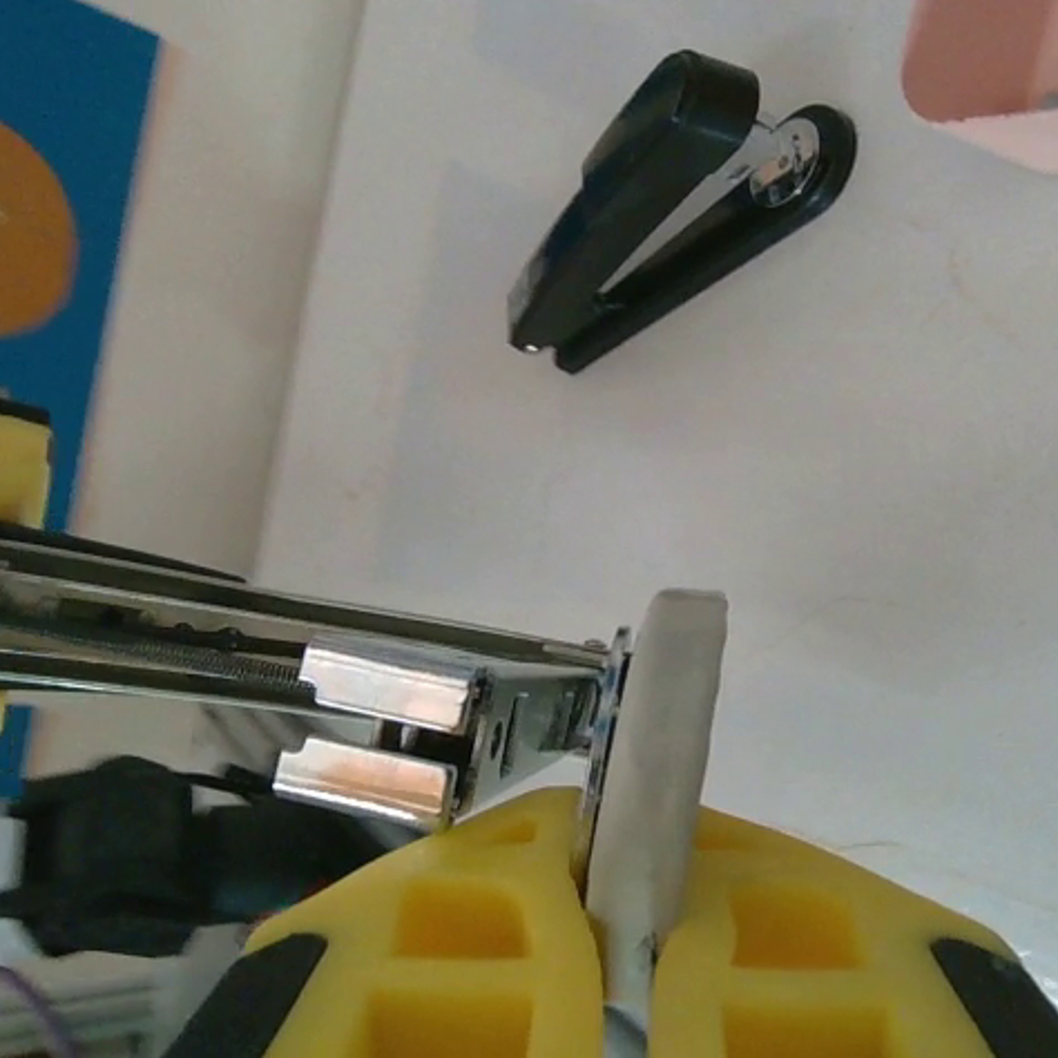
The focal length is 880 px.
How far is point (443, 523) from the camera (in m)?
0.452
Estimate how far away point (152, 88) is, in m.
0.688
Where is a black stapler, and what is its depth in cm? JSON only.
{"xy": [693, 181], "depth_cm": 26.5}
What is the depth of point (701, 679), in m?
0.074
